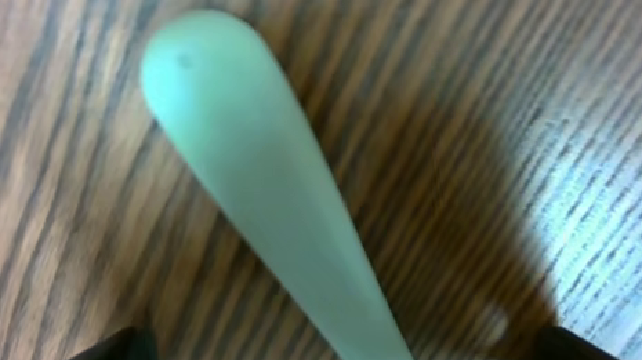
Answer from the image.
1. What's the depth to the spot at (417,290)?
Depth: 9.0 cm.
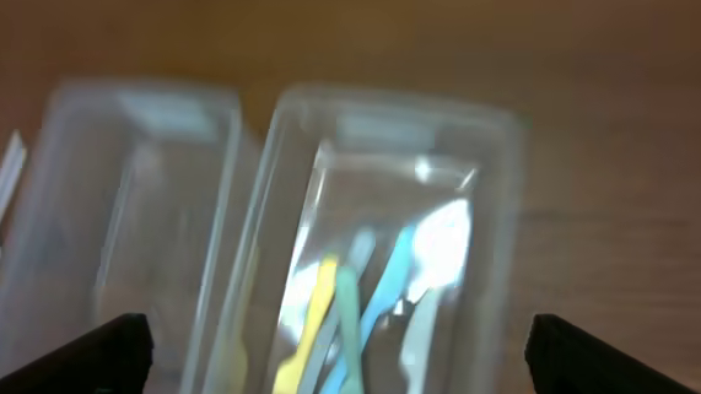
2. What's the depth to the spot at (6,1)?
Depth: 51.9 cm.
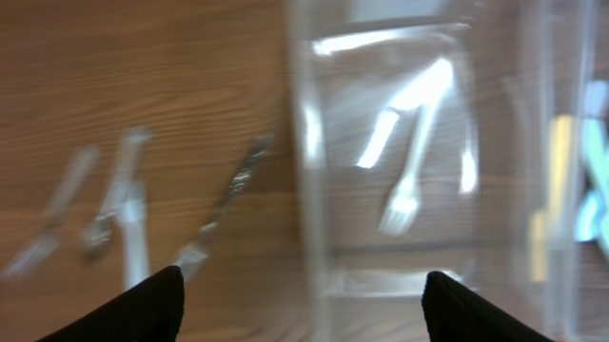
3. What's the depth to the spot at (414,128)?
Depth: 33.2 cm.
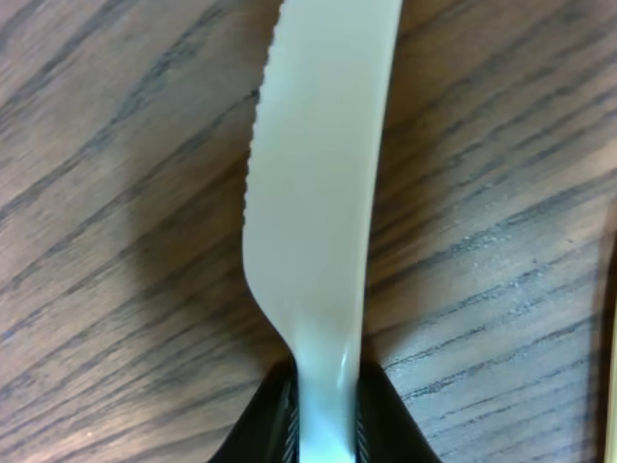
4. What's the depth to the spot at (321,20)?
Depth: 6.6 cm.
